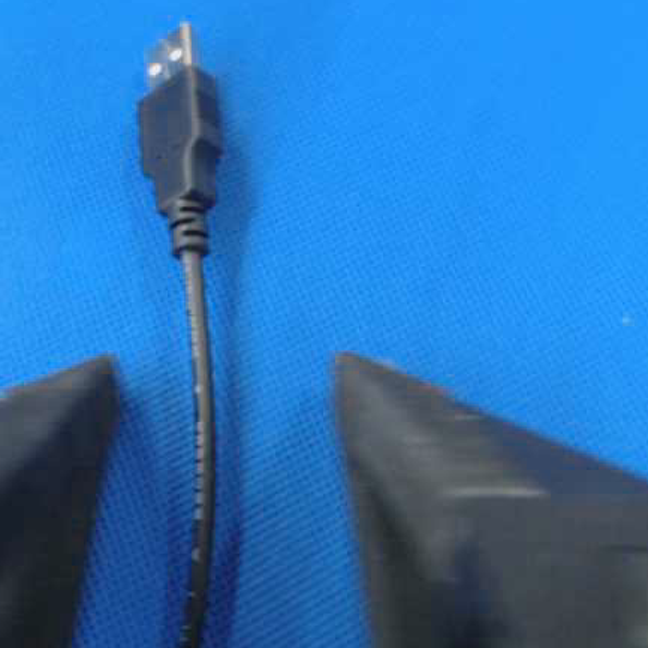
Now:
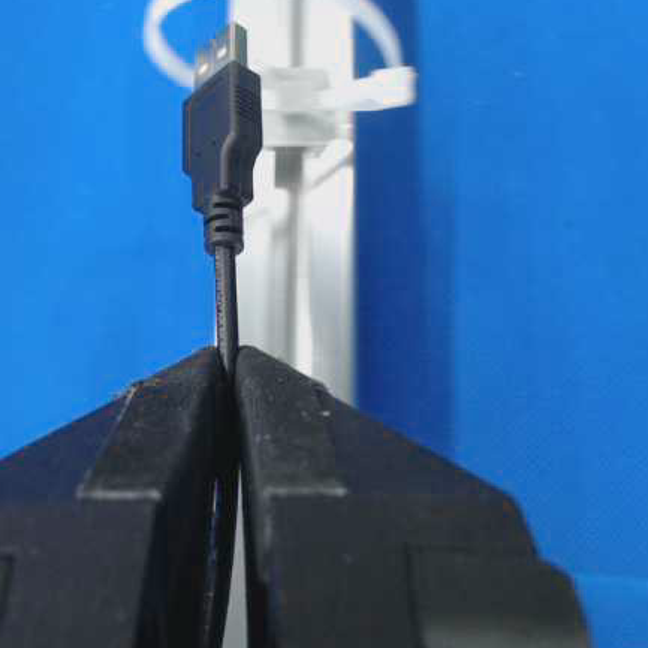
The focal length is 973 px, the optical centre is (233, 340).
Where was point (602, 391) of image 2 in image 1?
out of view
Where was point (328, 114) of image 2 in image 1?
out of view
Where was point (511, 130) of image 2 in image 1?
out of view
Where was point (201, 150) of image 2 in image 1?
moved
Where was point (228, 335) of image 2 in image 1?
moved
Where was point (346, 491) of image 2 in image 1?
on the gripper
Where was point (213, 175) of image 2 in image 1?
moved
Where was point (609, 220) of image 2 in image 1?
out of view
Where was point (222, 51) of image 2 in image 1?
moved
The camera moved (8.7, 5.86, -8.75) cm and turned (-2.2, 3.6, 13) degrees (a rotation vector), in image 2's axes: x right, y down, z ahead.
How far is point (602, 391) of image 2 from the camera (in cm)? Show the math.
Same point in image 1: out of view, so can't triangulate
Estimated depth ≈ 23.1 cm
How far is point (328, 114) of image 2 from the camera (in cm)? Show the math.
Same point in image 1: out of view, so can't triangulate
Estimated depth ≈ 21.9 cm
